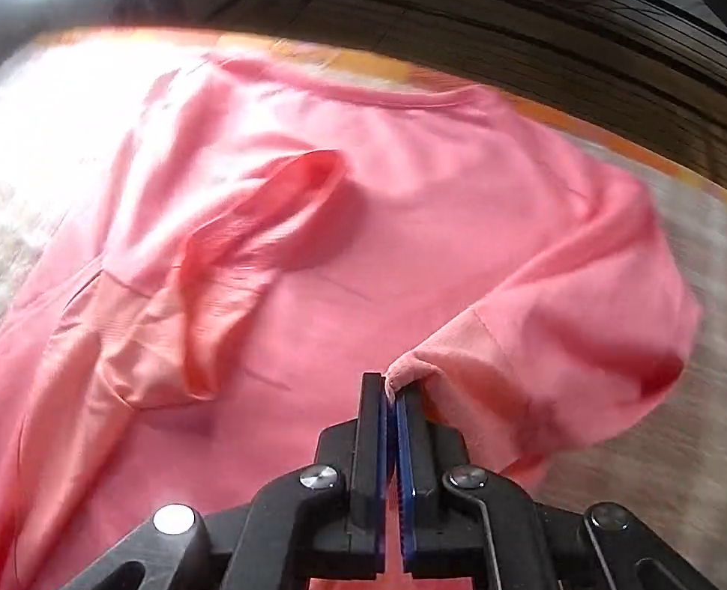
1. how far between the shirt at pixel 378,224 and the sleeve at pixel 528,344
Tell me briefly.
Around 10.6 centimetres.
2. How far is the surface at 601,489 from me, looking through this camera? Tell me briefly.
17.2 centimetres from the camera.
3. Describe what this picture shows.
A black two-jaw gripper is pinching part of a pink long-sleeved garment laid out on a light cloth with an orange and yellow edge.
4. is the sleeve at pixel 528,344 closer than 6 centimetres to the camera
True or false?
false
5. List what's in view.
Pink shirt, black gripper, patterned cloth underneath
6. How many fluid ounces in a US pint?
16 fluid ounces
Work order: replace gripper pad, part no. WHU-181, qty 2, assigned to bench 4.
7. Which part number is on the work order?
The part number is WHU-181.
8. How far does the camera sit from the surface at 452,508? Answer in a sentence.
It's 7.8 centimetres away.
